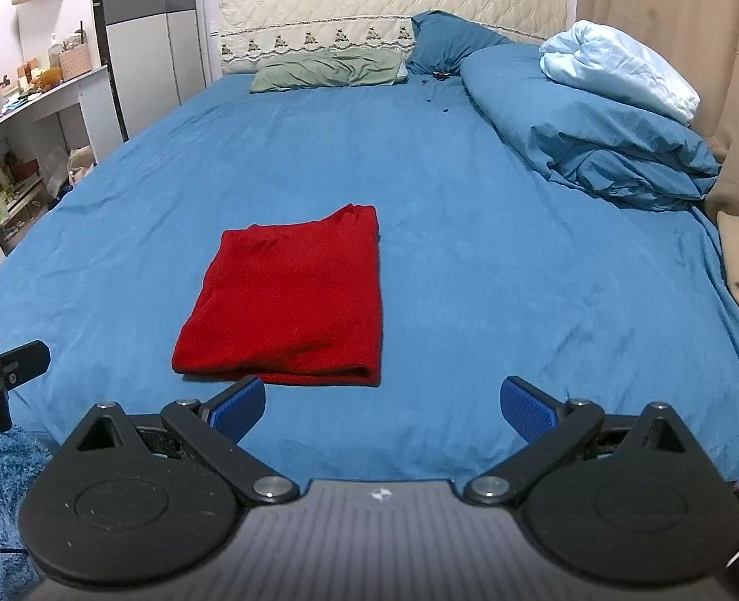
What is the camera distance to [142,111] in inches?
48.80

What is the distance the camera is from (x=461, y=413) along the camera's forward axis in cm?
34.0

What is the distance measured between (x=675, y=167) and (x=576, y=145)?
294 millimetres

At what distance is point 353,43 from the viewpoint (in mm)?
1473

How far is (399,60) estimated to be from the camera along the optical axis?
1.269 m

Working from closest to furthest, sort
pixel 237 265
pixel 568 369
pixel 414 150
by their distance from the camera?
1. pixel 568 369
2. pixel 237 265
3. pixel 414 150

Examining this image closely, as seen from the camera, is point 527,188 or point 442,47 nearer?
point 527,188

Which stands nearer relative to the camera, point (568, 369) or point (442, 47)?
point (568, 369)

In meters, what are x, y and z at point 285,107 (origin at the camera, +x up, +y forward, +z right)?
(0.635, 1.074, -0.281)

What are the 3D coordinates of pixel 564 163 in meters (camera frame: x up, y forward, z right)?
(0.279, 0.632, 0.393)

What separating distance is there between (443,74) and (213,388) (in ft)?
5.101

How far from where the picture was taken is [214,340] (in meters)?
0.363

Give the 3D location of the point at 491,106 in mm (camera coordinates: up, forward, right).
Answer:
(510, 833, 317)

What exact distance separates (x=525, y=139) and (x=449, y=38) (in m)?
1.068

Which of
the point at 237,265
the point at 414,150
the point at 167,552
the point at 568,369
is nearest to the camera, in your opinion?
the point at 167,552

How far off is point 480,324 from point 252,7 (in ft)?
6.446

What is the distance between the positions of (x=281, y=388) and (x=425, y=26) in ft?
5.597

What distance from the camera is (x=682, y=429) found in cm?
6.0

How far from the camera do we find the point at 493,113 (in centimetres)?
81.7

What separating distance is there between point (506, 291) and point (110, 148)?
1.430 m

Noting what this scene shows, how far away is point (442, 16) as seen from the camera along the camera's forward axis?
4.299 ft

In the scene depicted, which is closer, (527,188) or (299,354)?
(299,354)

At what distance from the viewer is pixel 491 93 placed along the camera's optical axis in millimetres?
846
